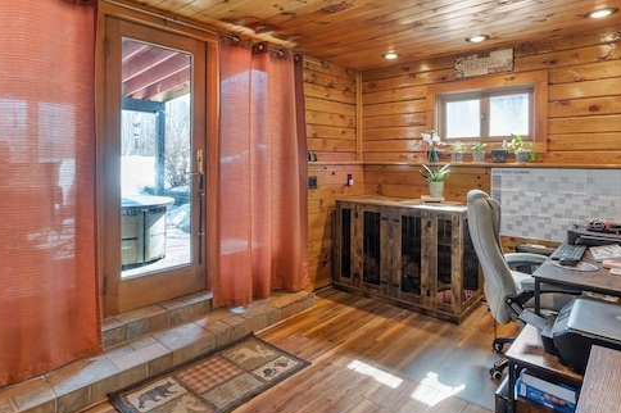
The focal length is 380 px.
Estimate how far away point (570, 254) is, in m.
2.00
